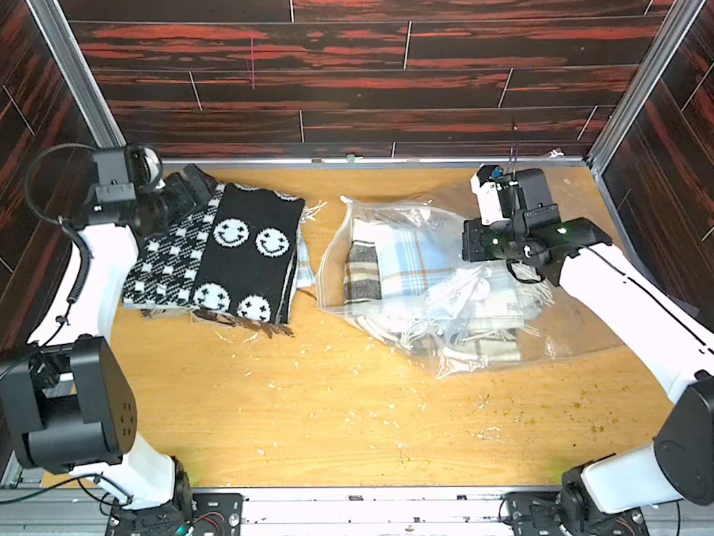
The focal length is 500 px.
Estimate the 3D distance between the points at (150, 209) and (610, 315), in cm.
57.8
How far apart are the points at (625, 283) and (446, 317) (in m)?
0.323
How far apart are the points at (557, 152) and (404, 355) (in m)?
0.645
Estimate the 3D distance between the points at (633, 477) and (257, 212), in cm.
75.3
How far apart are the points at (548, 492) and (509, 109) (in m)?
0.754
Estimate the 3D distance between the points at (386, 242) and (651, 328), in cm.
57.5
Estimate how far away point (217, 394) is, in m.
0.881
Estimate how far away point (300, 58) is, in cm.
100.9
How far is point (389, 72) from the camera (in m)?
1.029
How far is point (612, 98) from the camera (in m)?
1.113
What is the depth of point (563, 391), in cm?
88.2
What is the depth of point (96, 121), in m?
1.111
